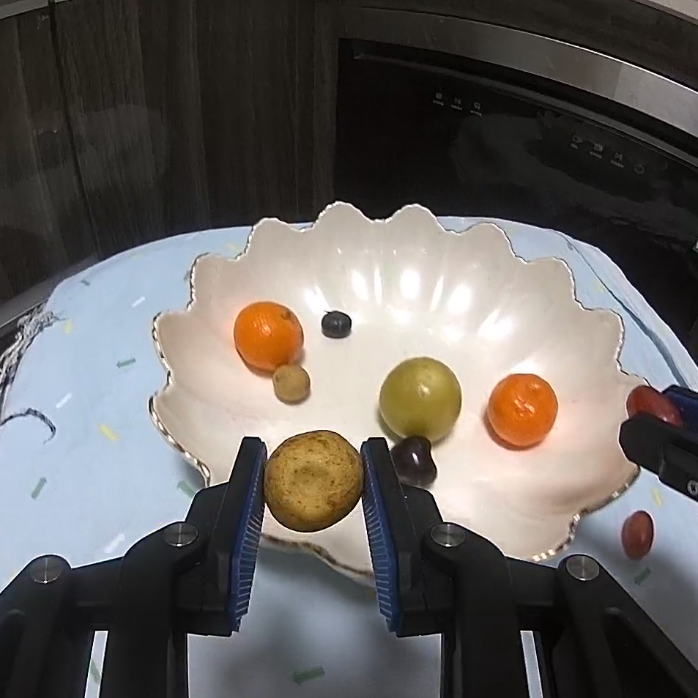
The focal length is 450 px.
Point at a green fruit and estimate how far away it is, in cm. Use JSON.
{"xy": [421, 392], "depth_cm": 23.5}
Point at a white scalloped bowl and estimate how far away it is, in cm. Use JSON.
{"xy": [421, 289], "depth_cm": 33.8}
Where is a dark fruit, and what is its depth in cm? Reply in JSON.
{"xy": [413, 461], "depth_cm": 22.3}
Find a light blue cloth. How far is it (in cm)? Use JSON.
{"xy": [83, 491], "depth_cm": 22.8}
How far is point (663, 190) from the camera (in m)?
0.369
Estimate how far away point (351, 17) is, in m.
0.517
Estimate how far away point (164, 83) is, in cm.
45.0
